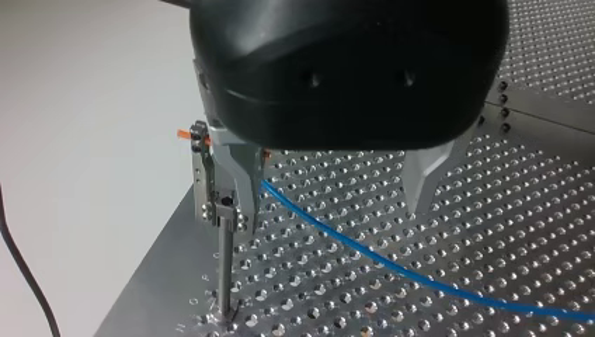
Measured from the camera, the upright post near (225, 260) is 25 cm away.
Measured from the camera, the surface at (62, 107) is 48 cm away.
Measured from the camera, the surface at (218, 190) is 21 cm away.
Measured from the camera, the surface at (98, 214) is 39 cm away.
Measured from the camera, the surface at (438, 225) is 38 cm away.
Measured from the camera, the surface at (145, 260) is 32 cm away.
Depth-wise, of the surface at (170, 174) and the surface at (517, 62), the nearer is the surface at (170, 174).
